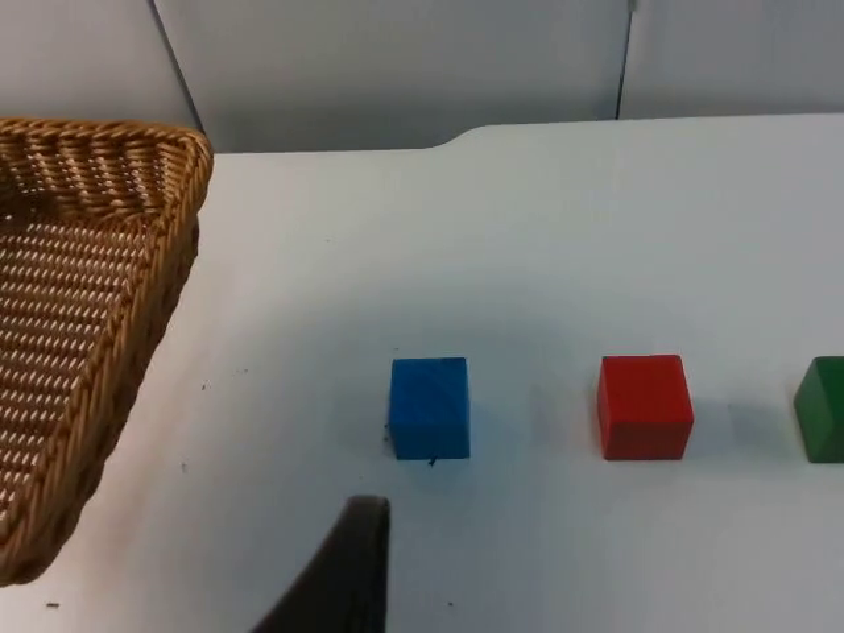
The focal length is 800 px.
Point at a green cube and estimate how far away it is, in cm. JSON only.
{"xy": [819, 401], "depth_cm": 48.6}
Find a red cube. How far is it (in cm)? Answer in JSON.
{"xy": [646, 416], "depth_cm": 48.0}
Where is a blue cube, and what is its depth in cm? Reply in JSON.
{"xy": [429, 388], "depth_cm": 50.8}
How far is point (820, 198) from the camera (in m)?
0.645
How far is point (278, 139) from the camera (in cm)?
81.1
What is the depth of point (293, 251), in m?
0.662
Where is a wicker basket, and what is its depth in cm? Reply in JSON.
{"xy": [100, 198], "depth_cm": 57.3}
